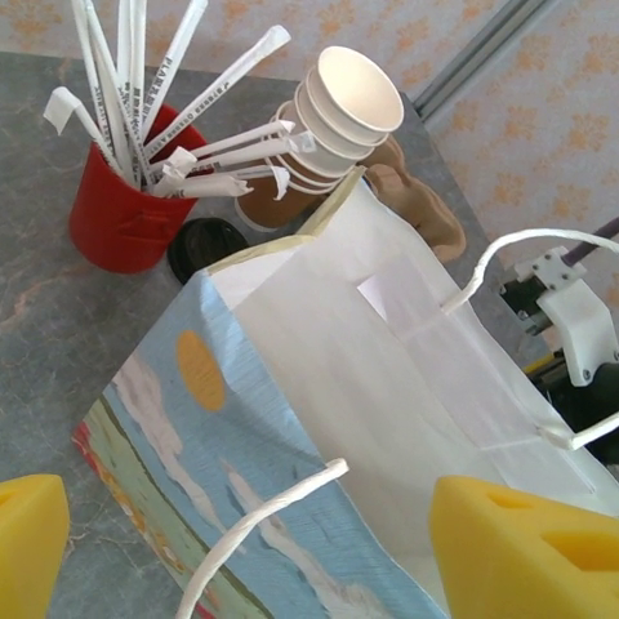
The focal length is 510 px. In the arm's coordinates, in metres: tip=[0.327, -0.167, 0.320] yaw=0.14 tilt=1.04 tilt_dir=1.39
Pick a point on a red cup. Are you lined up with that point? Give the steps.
Red cup: pixel (123, 228)
Where the gripper would land if lowered vertically: (34, 563)
Gap right in the picture ≈ 0.014 m
Gap up in the picture ≈ 0.227 m
Picture right, in the arm's axes = (cos(yaw), sin(yaw)) = (cos(0.14), sin(0.14)) = (0.990, 0.140)
Picture up, in the arm's axes = (-sin(yaw), cos(yaw)) = (-0.140, 0.990)
Move = gap right * picture right + gap up * picture up = 0.014 * (0.990, 0.140) + 0.227 * (-0.140, 0.990) = (-0.018, 0.227) m
Goal = tip + move = (0.327, -0.167) + (-0.018, 0.227) = (0.309, 0.060) m
Length of the move = sqrt((-0.018)^2 + 0.227^2) = 0.228 m
Lined up (within 0.02 m)? 0.228 >= 0.02, so no
